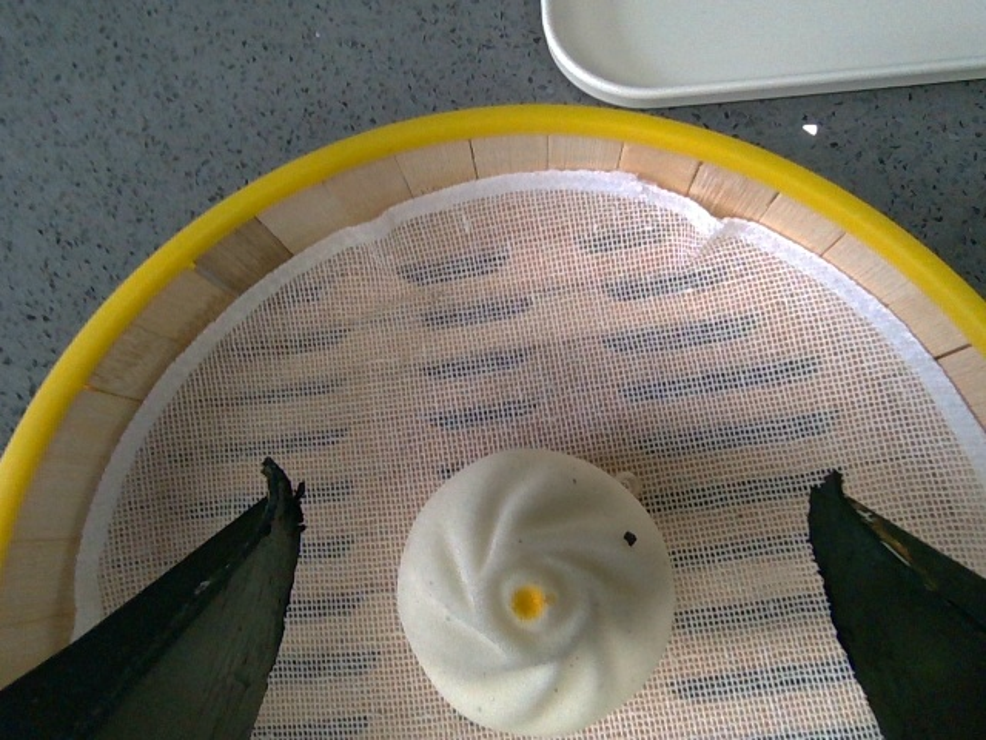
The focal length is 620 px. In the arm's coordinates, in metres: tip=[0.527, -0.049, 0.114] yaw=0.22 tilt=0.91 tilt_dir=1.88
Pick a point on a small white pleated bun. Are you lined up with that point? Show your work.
Small white pleated bun: at (530, 611)
Where the gripper would land if lowered vertically: (546, 523)
Offset right in the picture ≈ -0.003 m
Offset up in the picture ≈ -0.016 m
Picture right, in the arm's axes = (cos(yaw), sin(yaw)) = (cos(0.22), sin(0.22)) = (0.976, 0.218)
Picture up, in the arm's axes = (-sin(yaw), cos(yaw)) = (-0.218, 0.976)
Move = offset right × picture right + offset up × picture up = -0.003 × (0.976, 0.218) + (-0.016) × (-0.218, 0.976) = (0.001, -0.016) m
New position = tip + move = (0.527, -0.049) + (0.001, -0.016) = (0.528, -0.065) m
Distance to move = √(0.001² + (-0.016)²) = 0.016 m
Lined up (within 0.02 m)? 0.016 < 0.02, so yes
